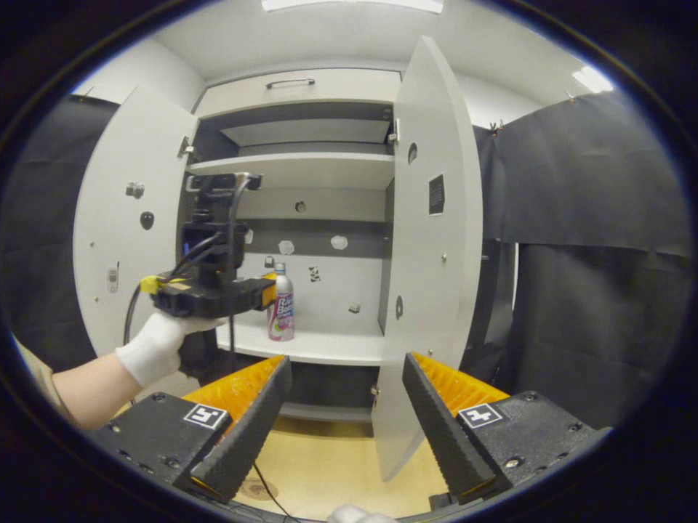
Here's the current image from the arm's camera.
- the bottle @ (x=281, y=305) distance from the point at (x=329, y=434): 46 cm
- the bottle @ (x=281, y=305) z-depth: 49 cm
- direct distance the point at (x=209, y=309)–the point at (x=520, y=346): 110 cm
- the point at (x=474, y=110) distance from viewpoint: 87 cm
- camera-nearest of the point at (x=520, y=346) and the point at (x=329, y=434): the point at (x=329, y=434)
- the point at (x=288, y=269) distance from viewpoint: 68 cm
